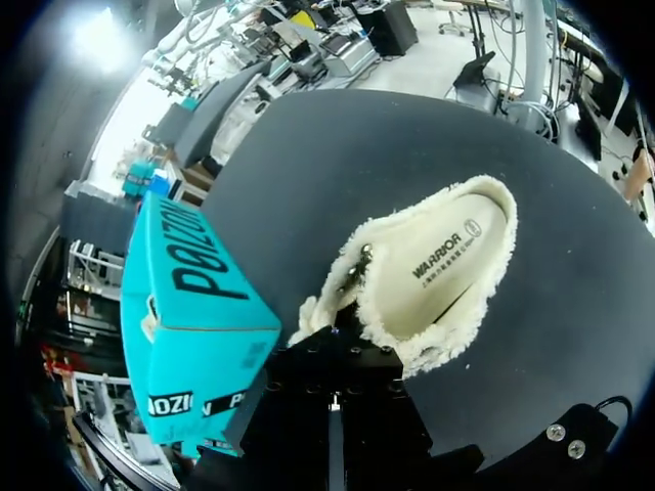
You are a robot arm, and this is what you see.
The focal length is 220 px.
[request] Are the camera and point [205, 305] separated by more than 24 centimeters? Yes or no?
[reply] No.
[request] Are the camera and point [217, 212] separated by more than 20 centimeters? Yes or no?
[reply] Yes.
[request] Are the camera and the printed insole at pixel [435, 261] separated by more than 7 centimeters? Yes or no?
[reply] Yes.
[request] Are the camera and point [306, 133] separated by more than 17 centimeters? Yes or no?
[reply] Yes.
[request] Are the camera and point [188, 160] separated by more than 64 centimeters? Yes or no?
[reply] Yes.
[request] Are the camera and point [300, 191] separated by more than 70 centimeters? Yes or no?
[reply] No.
